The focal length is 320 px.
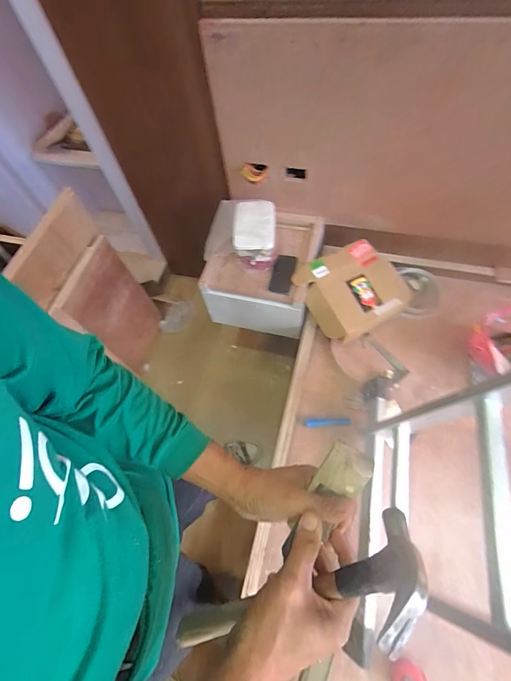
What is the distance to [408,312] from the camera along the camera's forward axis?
1178 mm

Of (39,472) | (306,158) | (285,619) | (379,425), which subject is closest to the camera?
(39,472)

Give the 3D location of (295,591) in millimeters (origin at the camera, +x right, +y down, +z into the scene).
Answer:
(37, 231, 297)

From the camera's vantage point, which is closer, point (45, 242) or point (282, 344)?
point (45, 242)

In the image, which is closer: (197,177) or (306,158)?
(306,158)

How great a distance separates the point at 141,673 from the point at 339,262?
1073mm

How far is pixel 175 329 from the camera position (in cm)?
163.2

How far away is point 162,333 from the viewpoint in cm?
160.9

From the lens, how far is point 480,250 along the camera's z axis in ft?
3.787

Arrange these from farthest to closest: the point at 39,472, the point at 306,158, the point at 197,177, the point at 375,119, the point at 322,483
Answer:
1. the point at 197,177
2. the point at 306,158
3. the point at 375,119
4. the point at 322,483
5. the point at 39,472

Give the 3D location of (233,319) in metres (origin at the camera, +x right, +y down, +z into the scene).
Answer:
(-0.081, -0.076, 1.182)

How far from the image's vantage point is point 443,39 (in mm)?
753

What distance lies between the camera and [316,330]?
3.720 ft

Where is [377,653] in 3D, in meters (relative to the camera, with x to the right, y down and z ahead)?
(0.298, 0.763, 0.787)

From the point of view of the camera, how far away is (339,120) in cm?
96.8

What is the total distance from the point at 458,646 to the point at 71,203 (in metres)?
1.566

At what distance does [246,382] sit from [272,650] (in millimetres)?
1236

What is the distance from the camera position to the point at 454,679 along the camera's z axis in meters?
0.715

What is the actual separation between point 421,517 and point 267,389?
2.450ft

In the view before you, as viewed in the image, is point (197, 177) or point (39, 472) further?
point (197, 177)

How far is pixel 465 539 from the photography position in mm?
838

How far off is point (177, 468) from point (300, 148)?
1039 millimetres

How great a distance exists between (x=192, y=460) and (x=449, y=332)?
3.527ft
